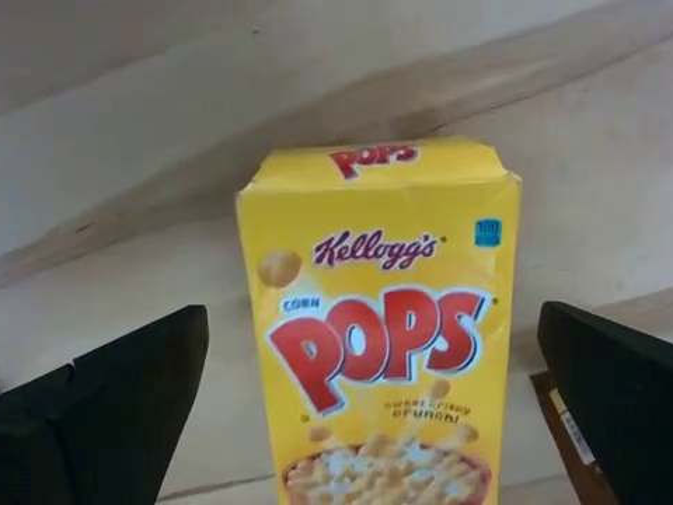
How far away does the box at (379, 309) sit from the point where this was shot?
approximately 127 mm
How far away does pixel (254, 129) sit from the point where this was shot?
approximately 152 mm
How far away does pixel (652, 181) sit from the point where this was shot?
approximately 147 mm
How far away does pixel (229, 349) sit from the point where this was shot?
approximately 184 mm
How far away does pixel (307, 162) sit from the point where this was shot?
approximately 126 mm
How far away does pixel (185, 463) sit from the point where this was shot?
approximately 208 mm
